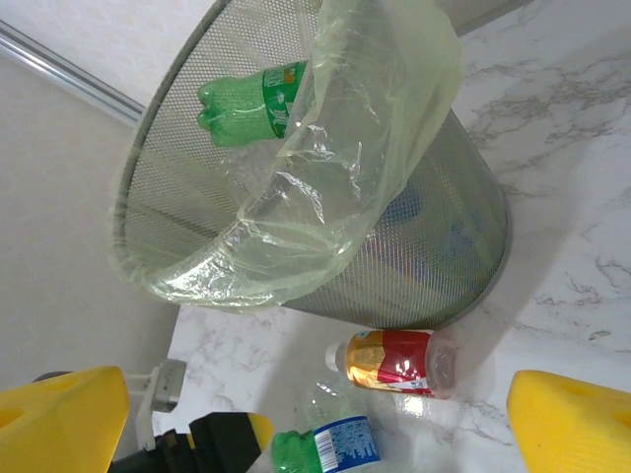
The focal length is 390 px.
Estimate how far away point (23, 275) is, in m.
0.655
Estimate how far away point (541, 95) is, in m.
0.406
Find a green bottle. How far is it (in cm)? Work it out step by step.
Position in the image: (248, 108)
Edge pixels: (248, 76), (261, 139)
Size in pixels = sqrt((261 - 248)**2 + (139 - 76)**2) = 64 px
Real size ~ 5.3 cm
Depth = focal length * real size / size in pixels = 390 * 5.3 / 64 = 32.3 cm
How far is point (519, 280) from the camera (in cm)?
35.6
